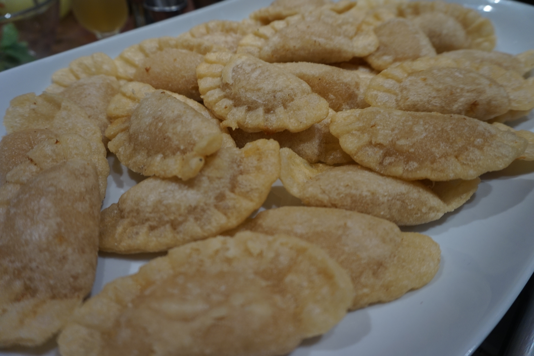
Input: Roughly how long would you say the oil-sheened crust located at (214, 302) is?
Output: Approx. 11.3 centimetres
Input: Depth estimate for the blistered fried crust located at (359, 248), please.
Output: Approx. 19.5 centimetres
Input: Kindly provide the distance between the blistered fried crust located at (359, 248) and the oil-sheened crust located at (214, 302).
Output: Approx. 6.8 centimetres
